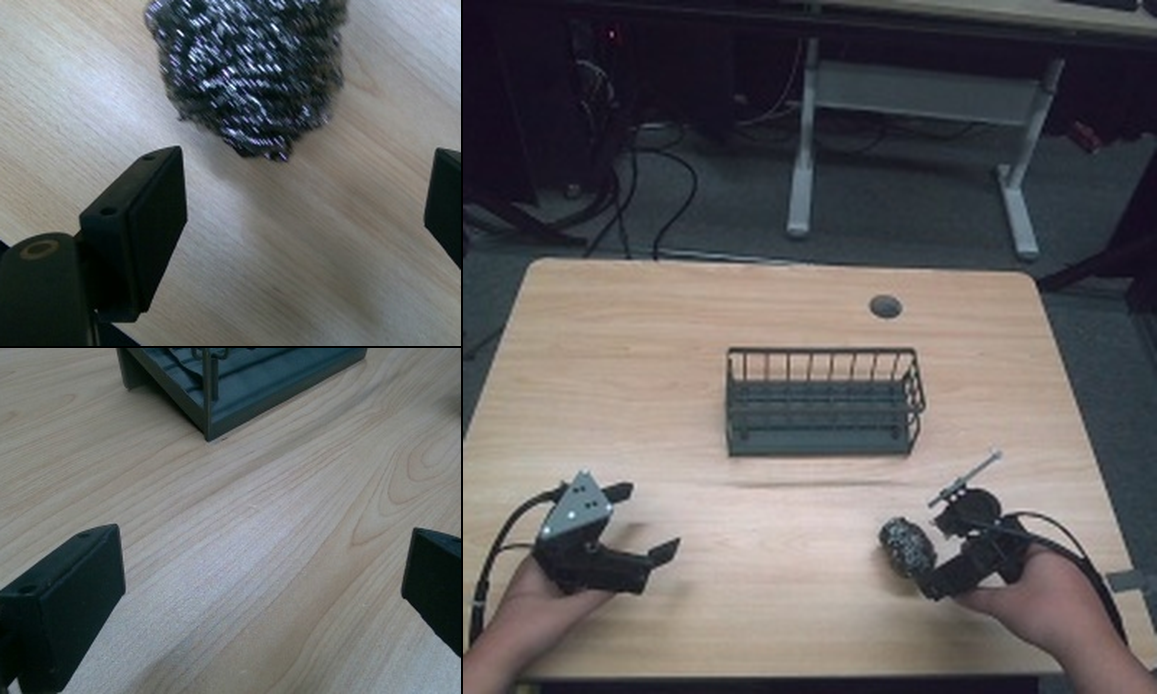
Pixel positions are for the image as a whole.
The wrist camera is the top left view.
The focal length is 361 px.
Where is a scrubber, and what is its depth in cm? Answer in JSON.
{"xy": [250, 50], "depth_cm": 8.2}
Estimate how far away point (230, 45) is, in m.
0.082
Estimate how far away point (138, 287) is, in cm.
6.9
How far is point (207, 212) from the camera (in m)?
0.136
